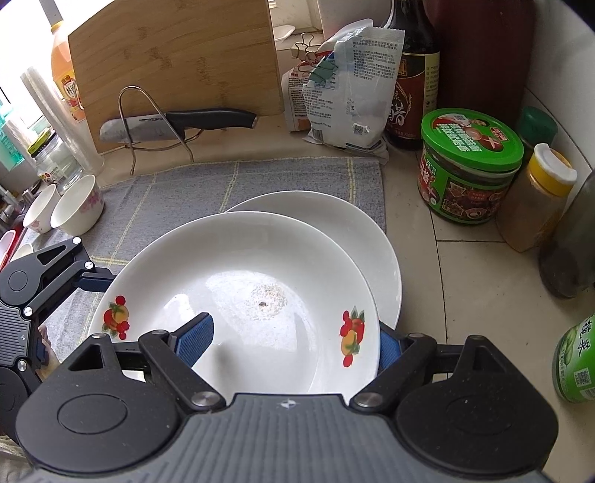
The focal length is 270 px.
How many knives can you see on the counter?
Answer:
There is one knife.
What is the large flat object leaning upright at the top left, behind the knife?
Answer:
It is a wooden cutting board.
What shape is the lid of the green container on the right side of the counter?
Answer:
The lid is round.
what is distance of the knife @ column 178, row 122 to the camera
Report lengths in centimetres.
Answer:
31.9
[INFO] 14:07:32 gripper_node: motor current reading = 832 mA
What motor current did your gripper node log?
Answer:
832 mA
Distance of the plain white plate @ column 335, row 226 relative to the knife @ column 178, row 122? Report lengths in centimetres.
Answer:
26.6
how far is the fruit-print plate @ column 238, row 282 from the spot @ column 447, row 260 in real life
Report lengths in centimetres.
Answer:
18.1
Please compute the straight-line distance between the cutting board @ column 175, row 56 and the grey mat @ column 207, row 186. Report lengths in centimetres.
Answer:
19.1
